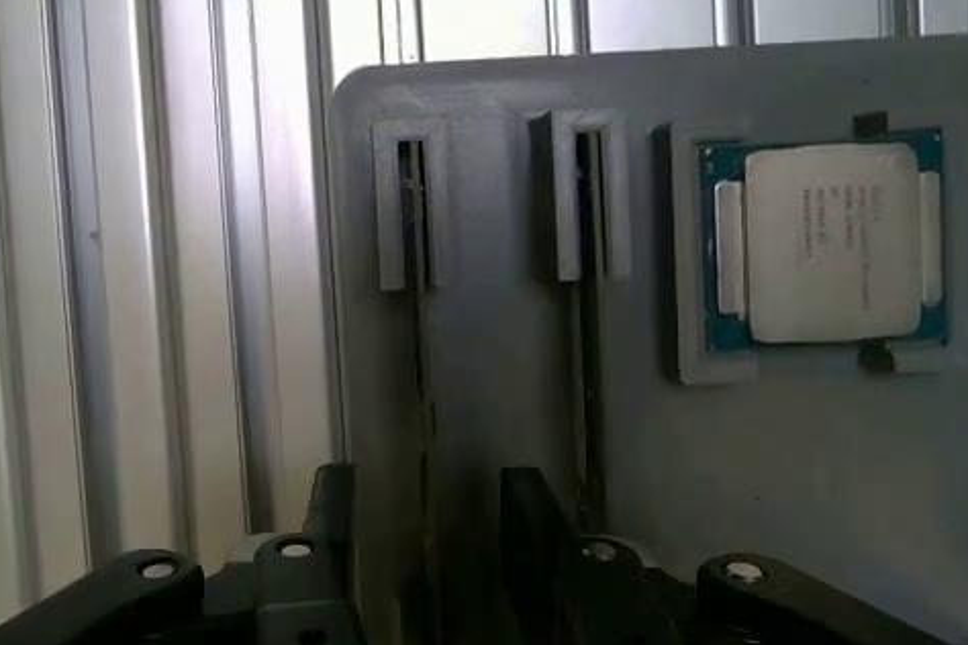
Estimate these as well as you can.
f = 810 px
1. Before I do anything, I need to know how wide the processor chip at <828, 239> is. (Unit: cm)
3.8
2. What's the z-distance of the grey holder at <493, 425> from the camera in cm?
18.6
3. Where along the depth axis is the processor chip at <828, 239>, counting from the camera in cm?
17.1
